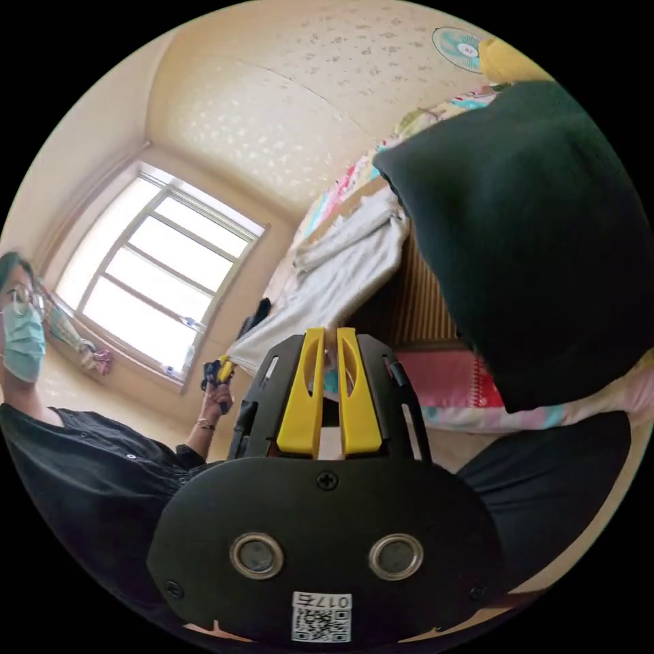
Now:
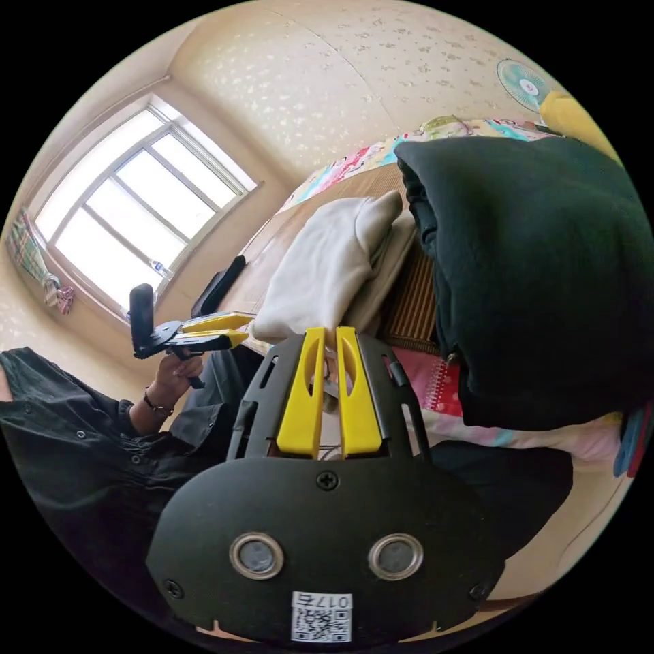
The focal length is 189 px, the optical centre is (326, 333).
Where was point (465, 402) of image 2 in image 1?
[500, 390]
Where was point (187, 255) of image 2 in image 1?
[214, 307]
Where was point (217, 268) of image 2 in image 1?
[245, 314]
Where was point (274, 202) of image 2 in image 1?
[284, 241]
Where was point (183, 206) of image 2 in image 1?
[201, 263]
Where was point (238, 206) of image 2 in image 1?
[252, 252]
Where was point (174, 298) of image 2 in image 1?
[209, 348]
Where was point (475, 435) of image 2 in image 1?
[525, 421]
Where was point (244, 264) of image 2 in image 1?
[270, 305]
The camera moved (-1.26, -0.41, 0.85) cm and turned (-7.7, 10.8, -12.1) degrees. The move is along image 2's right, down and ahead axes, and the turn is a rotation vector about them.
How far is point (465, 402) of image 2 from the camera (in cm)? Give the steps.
In image 1: (500, 390)
Lens distortion: too large to triangulate
Estimated depth ≈ 13.8 cm
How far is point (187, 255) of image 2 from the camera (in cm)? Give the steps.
In image 1: (214, 307)
Lens distortion: too large to triangulate
Estimated depth ≈ 147.4 cm
